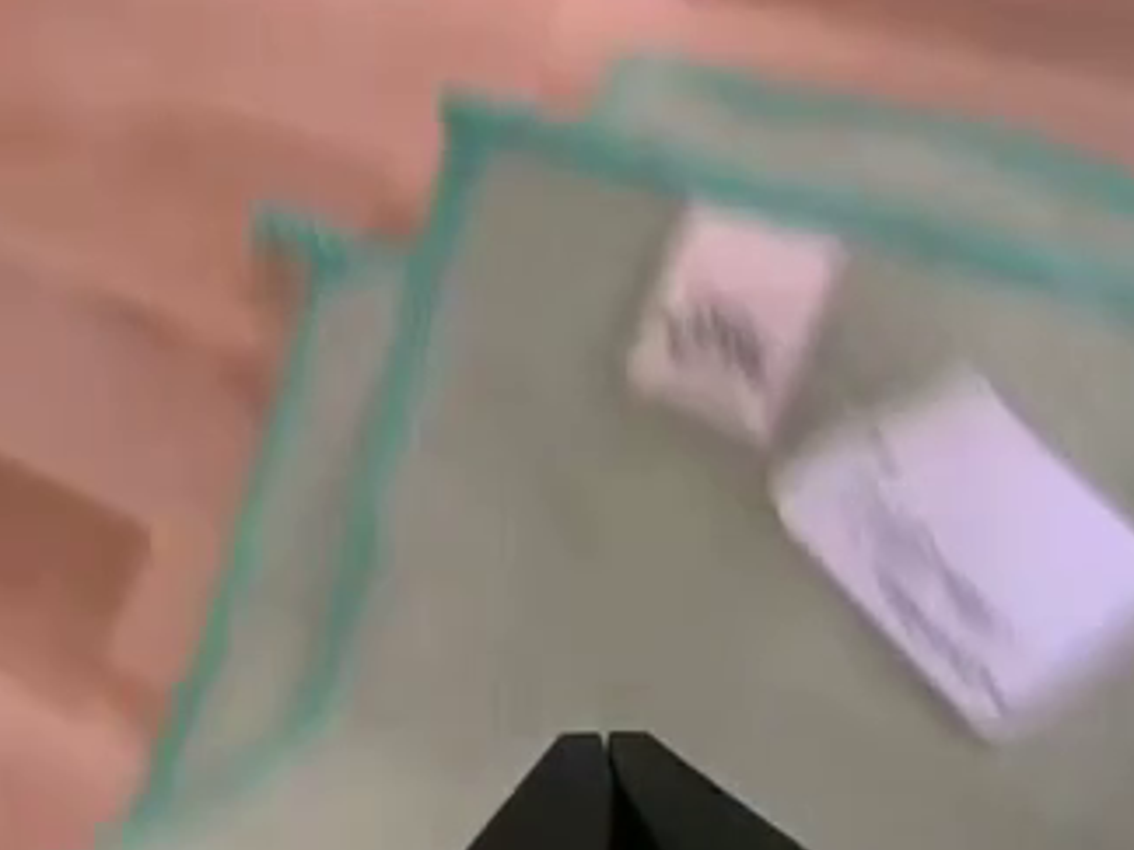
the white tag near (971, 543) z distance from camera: 18.6 centimetres.
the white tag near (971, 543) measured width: 5.4 centimetres.
